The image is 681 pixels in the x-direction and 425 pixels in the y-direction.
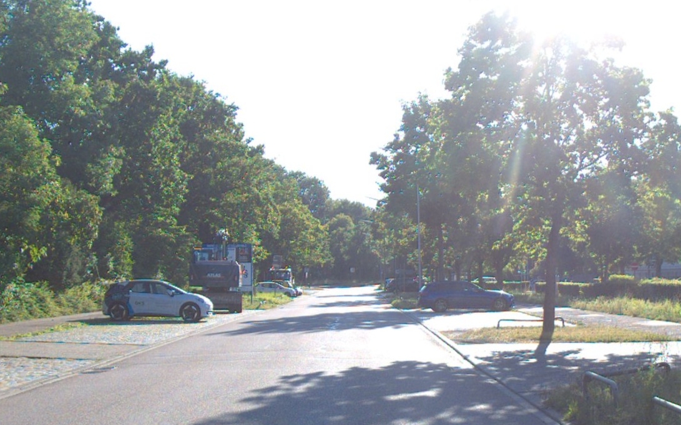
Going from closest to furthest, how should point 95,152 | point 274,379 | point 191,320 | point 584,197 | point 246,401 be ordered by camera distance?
point 246,401 → point 274,379 → point 584,197 → point 191,320 → point 95,152

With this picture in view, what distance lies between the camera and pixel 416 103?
6387cm

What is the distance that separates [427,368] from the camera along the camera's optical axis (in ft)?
59.2

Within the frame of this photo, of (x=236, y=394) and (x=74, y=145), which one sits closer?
(x=236, y=394)

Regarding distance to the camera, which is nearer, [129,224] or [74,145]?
[74,145]

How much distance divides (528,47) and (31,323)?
768 inches

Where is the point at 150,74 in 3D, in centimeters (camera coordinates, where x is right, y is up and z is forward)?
(-1135, 784, 6110)

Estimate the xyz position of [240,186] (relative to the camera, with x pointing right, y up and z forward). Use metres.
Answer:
(-7.88, 1.95, 80.21)

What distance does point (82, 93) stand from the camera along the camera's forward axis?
162 feet

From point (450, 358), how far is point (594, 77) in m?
7.95

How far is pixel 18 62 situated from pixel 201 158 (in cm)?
3091

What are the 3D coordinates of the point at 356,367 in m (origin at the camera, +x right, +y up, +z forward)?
(0.28, -2.69, 18.27)

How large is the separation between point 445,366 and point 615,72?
11.0m

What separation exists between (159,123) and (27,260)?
2446cm

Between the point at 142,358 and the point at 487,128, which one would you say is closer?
the point at 142,358

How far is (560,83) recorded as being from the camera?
86.9ft

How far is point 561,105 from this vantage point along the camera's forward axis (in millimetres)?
26906

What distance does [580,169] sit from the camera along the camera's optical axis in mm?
26629

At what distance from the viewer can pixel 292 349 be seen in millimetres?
22729

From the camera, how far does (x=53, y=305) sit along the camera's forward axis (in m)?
41.9

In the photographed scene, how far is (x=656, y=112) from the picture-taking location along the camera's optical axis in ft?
83.5

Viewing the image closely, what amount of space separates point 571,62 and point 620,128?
4484 mm

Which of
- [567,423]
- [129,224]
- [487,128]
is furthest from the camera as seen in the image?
[129,224]
